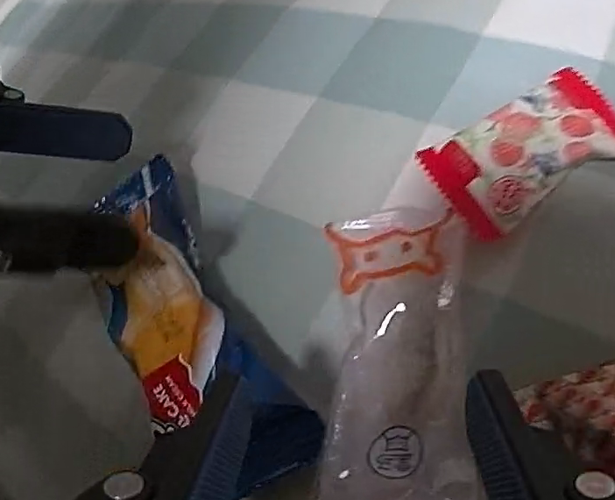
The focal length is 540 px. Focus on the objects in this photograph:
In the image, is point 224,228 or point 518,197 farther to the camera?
point 224,228

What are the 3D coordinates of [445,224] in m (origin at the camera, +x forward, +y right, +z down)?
(0.158, 0.042, -0.008)

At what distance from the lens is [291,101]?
0.221 m

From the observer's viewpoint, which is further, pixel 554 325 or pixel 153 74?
pixel 153 74

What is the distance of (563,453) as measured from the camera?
3.11 inches

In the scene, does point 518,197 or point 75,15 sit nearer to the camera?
point 518,197

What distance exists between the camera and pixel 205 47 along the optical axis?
10.50 inches

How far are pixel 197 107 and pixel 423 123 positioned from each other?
0.367 feet

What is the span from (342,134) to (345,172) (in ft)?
0.060

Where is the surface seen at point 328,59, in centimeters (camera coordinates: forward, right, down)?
(22.4, 0.8, -8.3)

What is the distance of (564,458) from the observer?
0.078m

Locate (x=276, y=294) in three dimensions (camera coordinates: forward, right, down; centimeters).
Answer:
(18.1, -1.1, 1.5)

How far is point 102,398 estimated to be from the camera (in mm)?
193

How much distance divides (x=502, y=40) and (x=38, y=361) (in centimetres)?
24.0

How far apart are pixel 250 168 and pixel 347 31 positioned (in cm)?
7.9

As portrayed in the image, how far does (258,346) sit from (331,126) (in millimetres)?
89

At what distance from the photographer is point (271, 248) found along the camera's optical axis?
0.191 meters

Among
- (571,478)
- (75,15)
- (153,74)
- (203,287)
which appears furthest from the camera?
(75,15)

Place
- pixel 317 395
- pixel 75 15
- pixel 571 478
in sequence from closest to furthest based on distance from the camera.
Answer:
pixel 571 478 → pixel 317 395 → pixel 75 15

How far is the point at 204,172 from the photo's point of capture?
0.222 m

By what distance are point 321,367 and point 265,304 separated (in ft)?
0.102

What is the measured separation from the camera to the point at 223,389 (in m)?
0.107

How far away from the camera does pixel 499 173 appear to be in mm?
156
